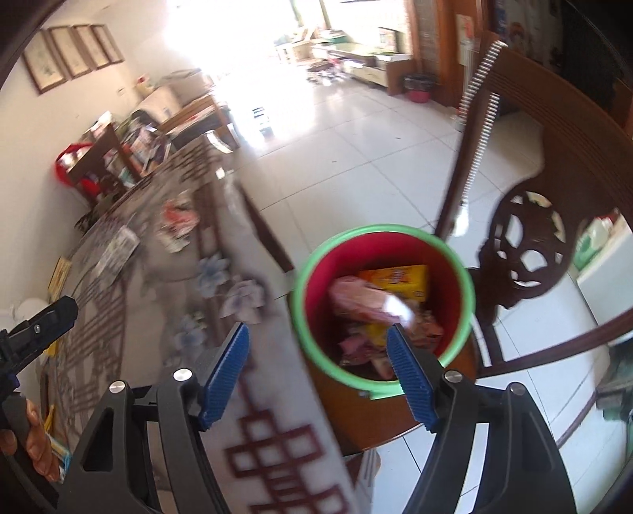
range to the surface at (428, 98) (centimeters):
167.7
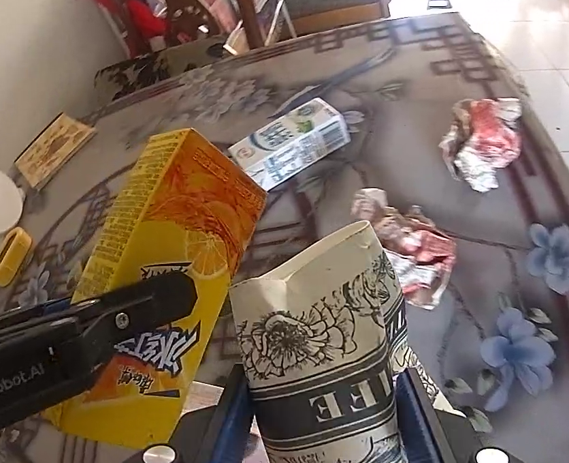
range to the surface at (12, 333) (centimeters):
8.7
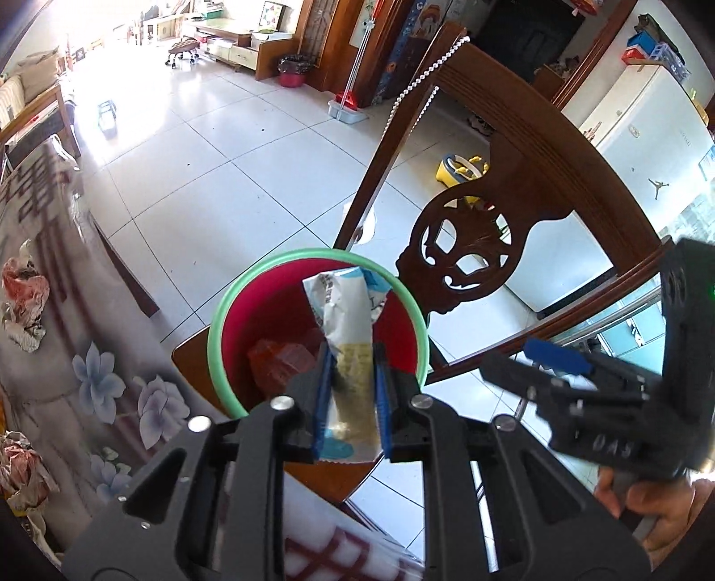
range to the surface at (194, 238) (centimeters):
99.7
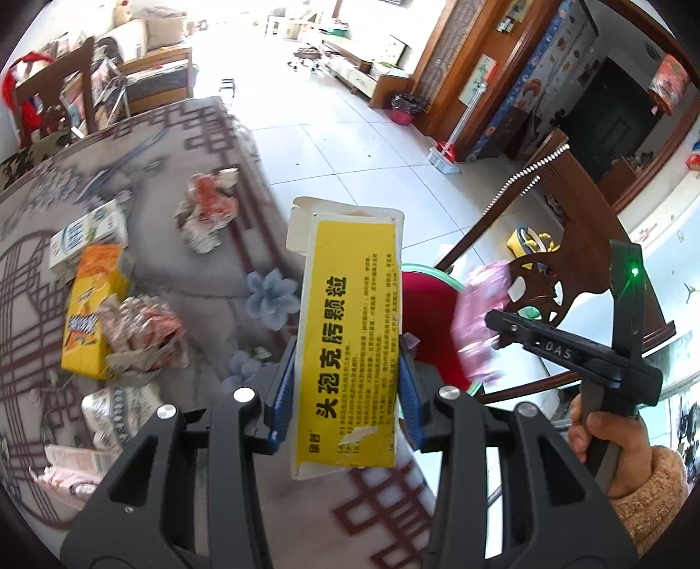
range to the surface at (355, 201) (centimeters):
144.3
